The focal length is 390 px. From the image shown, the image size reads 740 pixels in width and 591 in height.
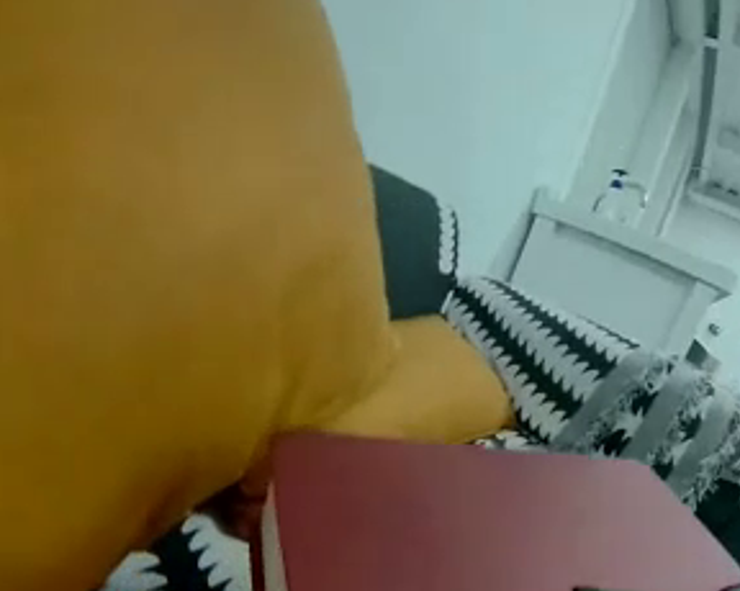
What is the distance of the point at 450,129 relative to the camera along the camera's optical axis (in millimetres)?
635

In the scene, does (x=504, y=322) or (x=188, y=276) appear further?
(x=504, y=322)

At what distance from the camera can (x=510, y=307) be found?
54.7 cm

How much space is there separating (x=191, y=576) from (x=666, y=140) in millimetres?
3092

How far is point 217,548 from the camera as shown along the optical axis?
0.669 feet

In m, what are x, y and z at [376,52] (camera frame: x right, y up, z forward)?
(0.004, 0.307, 0.478)

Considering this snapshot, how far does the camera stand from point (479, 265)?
2.859 ft

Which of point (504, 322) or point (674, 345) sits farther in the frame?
point (674, 345)

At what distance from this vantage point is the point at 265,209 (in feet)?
0.543

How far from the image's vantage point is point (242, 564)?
0.197 m

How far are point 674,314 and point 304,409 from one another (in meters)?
0.880

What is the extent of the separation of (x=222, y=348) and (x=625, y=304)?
91.6 cm

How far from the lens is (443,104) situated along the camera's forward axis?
601mm

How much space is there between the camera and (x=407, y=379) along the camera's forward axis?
34.6cm

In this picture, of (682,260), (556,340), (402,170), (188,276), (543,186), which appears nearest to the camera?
(188,276)

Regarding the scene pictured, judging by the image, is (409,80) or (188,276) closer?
(188,276)

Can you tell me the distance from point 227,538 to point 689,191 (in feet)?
18.802

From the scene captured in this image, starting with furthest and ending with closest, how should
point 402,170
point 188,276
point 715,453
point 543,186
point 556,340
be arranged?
1. point 543,186
2. point 402,170
3. point 556,340
4. point 715,453
5. point 188,276

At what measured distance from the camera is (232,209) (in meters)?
0.150

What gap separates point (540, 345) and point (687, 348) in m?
0.519

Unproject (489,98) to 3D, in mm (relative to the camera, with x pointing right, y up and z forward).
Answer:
(203, 360, 677)

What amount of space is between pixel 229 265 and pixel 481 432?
1.197 ft

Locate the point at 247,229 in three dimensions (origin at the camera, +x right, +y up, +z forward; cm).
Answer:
(-4.8, 2.7, 15.6)
